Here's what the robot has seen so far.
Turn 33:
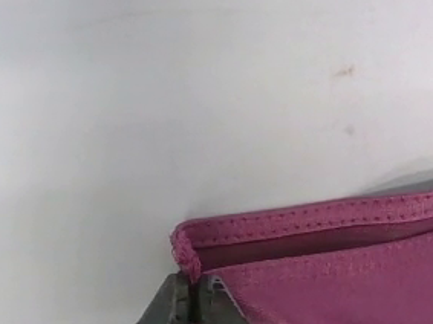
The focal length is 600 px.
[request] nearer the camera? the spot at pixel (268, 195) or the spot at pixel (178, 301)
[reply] the spot at pixel (178, 301)
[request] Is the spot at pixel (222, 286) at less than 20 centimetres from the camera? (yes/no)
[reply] yes
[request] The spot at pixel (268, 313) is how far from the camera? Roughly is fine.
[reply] 16 centimetres
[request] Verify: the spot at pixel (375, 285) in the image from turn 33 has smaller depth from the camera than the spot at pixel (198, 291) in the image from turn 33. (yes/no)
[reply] no
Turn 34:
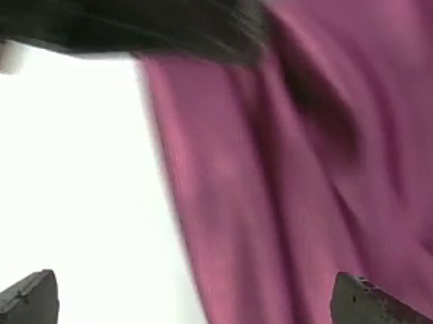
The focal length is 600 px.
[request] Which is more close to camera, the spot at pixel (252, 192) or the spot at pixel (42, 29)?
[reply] the spot at pixel (42, 29)
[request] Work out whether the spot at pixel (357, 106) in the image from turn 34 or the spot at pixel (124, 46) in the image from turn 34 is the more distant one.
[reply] the spot at pixel (357, 106) in the image from turn 34
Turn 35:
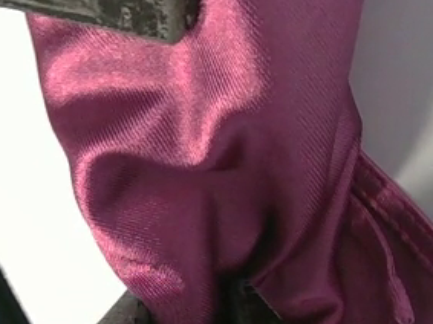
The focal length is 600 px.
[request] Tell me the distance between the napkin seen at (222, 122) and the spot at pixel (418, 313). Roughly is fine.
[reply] 7 centimetres
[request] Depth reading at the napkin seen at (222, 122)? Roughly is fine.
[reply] 12 centimetres
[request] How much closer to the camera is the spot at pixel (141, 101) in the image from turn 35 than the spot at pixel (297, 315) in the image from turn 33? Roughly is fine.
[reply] 4 centimetres
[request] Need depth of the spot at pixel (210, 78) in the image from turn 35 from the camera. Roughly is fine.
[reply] 12 centimetres
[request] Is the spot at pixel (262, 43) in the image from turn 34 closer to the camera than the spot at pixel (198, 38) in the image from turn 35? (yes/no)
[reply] no
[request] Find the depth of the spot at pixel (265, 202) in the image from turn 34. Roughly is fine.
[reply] 22 centimetres
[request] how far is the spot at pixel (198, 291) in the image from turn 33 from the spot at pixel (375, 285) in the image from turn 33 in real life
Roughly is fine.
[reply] 6 centimetres
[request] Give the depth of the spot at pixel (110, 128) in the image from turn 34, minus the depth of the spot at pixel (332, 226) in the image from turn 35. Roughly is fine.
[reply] 10 centimetres
